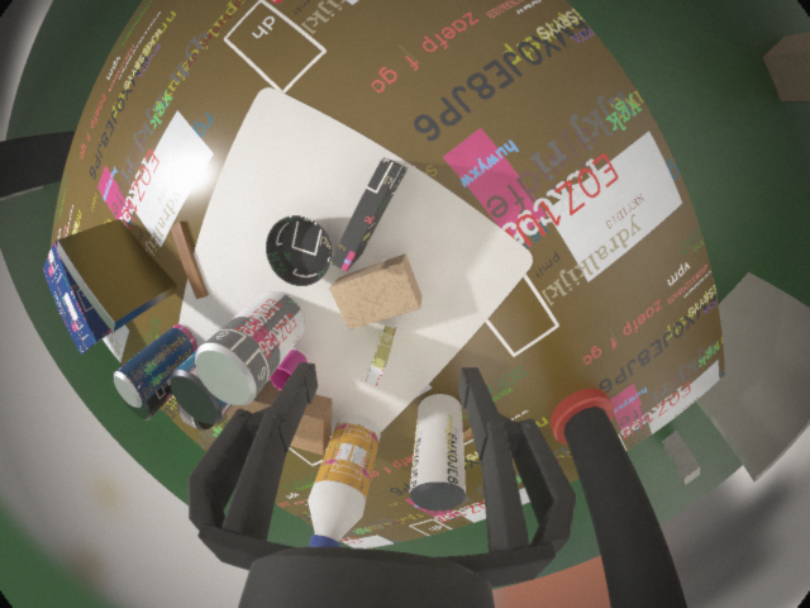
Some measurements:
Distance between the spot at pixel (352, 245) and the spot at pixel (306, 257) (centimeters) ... 8
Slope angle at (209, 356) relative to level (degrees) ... 2
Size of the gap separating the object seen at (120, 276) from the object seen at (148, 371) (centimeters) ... 4
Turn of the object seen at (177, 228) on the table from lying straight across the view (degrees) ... 77
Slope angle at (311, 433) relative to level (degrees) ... 0
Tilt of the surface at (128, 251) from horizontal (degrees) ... 90
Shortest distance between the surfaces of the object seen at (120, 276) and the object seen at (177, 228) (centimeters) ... 3
